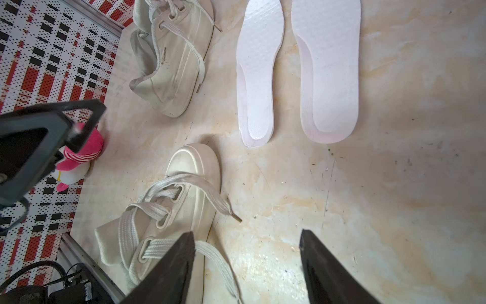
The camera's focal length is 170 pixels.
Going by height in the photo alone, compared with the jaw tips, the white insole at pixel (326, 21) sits higher.
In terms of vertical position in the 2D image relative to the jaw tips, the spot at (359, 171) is further up.
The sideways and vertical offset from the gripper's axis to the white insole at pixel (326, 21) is 103 millimetres to the right and 128 millimetres up.
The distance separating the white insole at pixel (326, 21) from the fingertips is 261 millimetres.
